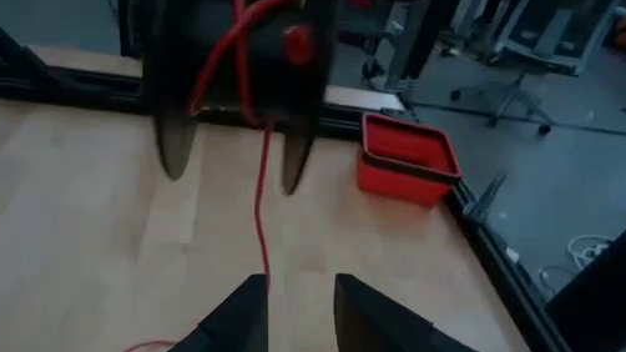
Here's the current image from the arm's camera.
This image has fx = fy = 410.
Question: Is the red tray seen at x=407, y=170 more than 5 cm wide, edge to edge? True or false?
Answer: True

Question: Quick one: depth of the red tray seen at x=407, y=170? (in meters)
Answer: 0.447 m

